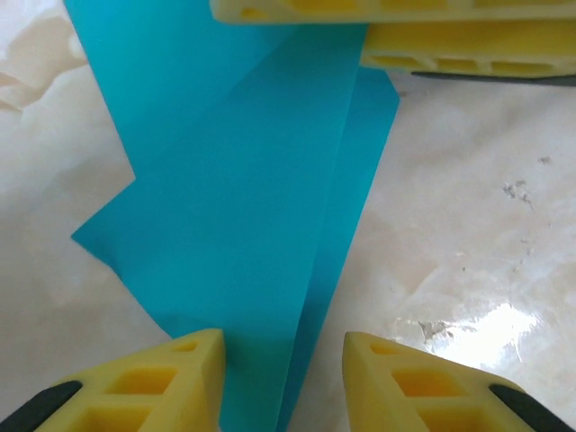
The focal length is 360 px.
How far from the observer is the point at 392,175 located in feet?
0.401

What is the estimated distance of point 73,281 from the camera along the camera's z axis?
11.7 centimetres

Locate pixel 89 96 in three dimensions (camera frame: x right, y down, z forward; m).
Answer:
(-0.069, -0.044, 0.126)

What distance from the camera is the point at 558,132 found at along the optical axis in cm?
12.4

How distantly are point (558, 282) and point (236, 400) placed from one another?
112 millimetres

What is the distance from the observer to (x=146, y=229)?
118 millimetres

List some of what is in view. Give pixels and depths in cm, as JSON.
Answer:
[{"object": "paper", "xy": [244, 207], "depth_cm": 11.6}]

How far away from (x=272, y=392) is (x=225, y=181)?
68mm

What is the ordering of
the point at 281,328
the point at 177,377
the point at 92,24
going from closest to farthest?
1. the point at 177,377
2. the point at 281,328
3. the point at 92,24

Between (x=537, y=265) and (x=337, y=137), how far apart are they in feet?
0.263

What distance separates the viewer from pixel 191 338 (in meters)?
0.084

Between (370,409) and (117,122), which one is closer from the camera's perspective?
(370,409)

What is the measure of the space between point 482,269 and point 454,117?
0.177ft

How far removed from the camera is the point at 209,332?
0.286ft

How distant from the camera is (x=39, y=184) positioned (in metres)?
0.122

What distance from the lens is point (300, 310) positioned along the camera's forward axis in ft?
0.360

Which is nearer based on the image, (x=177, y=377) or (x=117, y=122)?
(x=177, y=377)

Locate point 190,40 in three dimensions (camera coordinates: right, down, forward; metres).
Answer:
(-0.034, -0.065, 0.128)
